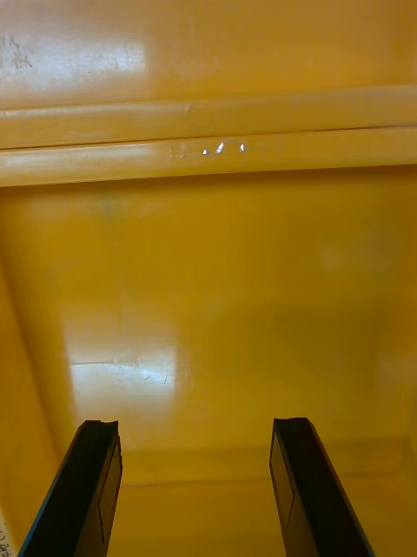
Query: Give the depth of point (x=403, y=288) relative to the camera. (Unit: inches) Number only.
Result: 9.3
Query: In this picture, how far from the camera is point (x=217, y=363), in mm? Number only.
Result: 256
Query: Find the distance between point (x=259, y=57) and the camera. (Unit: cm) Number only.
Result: 18.5
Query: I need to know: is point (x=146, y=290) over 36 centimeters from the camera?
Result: No
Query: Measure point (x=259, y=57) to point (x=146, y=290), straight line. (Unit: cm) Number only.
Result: 15.5
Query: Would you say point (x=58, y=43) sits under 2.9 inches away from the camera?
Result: No
